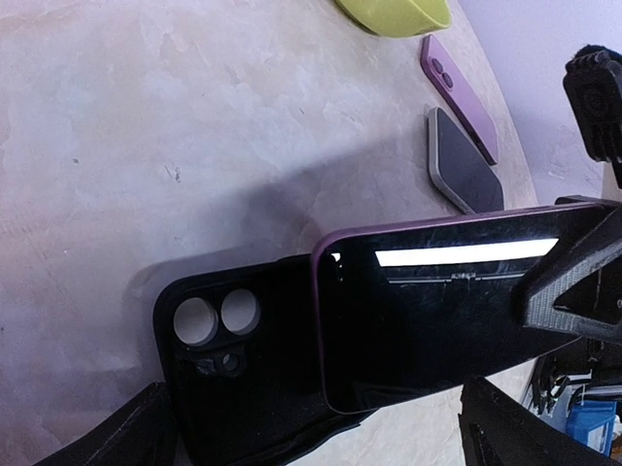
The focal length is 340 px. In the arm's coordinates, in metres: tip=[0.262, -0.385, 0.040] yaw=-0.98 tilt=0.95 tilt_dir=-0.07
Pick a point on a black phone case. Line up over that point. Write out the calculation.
Black phone case: at (233, 369)
Where the gripper would land: (262, 387)
Error right in the image: about -0.011 m
Error up in the image: about 0.009 m
Image right, in the arm's axes = (cos(yaw), sin(yaw)) = (cos(-0.98), sin(-0.98)) = (0.557, -0.830)
Image up, in the arm's axes = (-sin(yaw), cos(yaw)) = (0.830, 0.557)
Move = error right * image right + error up * image up = -0.011 * (0.557, -0.830) + 0.009 * (0.830, 0.557) = (0.001, 0.014) m
Target = tip + move = (0.262, -0.385) + (0.001, 0.014) = (0.263, -0.371) m
Length of the move = sqrt(0.001^2 + 0.014^2) = 0.014 m
Lined up already (within 0.02 m)? 0.014 < 0.02, so yes
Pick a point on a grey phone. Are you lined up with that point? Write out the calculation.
Grey phone: at (465, 160)
Where the gripper would land: (262, 387)
Error right in the image: about 0.184 m
Error up in the image: about 0.145 m
Image right, in the arm's axes = (cos(yaw), sin(yaw)) = (cos(-0.98), sin(-0.98)) = (0.557, -0.830)
Image up, in the arm's axes = (-sin(yaw), cos(yaw)) = (0.830, 0.557)
Move = error right * image right + error up * image up = 0.184 * (0.557, -0.830) + 0.145 * (0.830, 0.557) = (0.223, -0.072) m
Target = tip + move = (0.262, -0.385) + (0.223, -0.072) = (0.485, -0.457) m
Length of the move = sqrt(0.223^2 + (-0.072)^2) = 0.234 m
Lined up (within 0.02 m)? 0.234 >= 0.02, so no
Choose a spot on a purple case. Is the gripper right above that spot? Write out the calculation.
Purple case: at (457, 83)
Where the gripper would land: (262, 387)
Error right in the image: about 0.212 m
Error up in the image: about 0.242 m
Image right, in the arm's axes = (cos(yaw), sin(yaw)) = (cos(-0.98), sin(-0.98)) = (0.557, -0.830)
Image up, in the arm's axes = (-sin(yaw), cos(yaw)) = (0.830, 0.557)
Move = error right * image right + error up * image up = 0.212 * (0.557, -0.830) + 0.242 * (0.830, 0.557) = (0.319, -0.041) m
Target = tip + move = (0.262, -0.385) + (0.319, -0.041) = (0.581, -0.426) m
Length of the move = sqrt(0.319^2 + (-0.041)^2) = 0.322 m
Lined up (within 0.02 m)? 0.322 >= 0.02, so no
